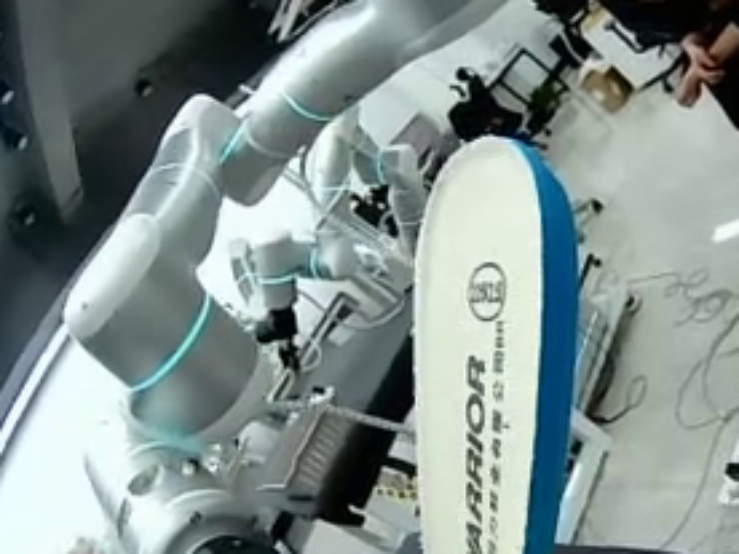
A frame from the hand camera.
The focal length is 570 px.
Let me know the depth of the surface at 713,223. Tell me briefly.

Roughly 1.85 metres from the viewpoint.

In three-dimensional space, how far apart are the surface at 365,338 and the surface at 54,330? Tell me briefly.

Just about 3.68 metres.

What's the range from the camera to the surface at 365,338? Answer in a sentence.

I'd estimate 1.75 metres.

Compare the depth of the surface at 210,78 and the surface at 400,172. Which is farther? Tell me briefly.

Looks like the surface at 210,78.

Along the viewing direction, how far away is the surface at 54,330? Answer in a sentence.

It's roughly 4.26 metres from the lens.

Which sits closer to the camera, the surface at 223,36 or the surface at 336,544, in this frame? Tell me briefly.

Going with the surface at 336,544.

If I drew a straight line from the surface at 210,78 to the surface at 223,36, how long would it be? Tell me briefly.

About 0.53 metres.

